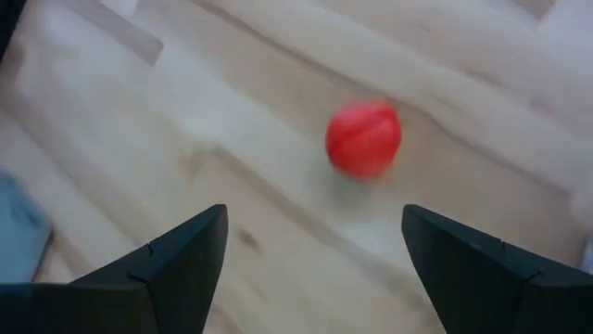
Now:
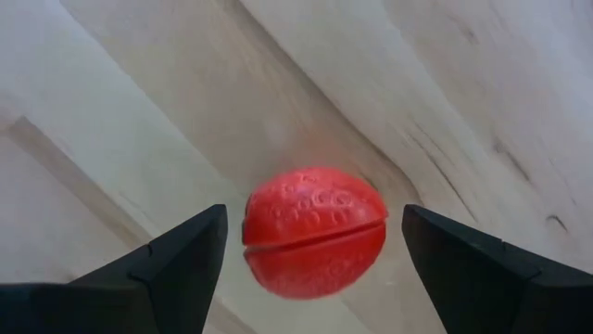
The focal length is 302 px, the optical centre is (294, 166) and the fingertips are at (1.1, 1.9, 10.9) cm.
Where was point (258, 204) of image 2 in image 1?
[332, 126]
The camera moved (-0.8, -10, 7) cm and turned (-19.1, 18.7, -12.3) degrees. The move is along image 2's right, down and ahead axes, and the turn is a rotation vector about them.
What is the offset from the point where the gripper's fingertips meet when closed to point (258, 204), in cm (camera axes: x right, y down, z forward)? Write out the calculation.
Same point in image 1: (332, 126)
Lens distortion: small
With the camera's turn undone = (332, 126) rotated by (19.1, -18.7, 12.3) degrees = (252, 13)
Disparity in y = 13 - 204 = -191 px
Pixels from centre = 13 - 166 = -153 px
Depth = (focal length * move down - pixels from centre * move ahead) / disparity = (302 * (-10) - (-153) * 7) / (-191) = (-3020 - (-1071)) / (-191) = -1949 / (-191) = 10.2 cm
Right of the camera = (x - centre x) * depth / focal length = (258 - 294) * 10.2 / 302 = -1.2 cm
Down from the camera = (y - centre y) * depth / focal length = (204 - 166) * 10.2 / 302 = 1.3 cm
From the fingertips = (right, down, depth) - fingertips = (-1.2, 1.3, 10.2) - (1.1, 1.9, 10.9) = (-2.3, -0.6, -0.7) cm
Between the fingers? maybe
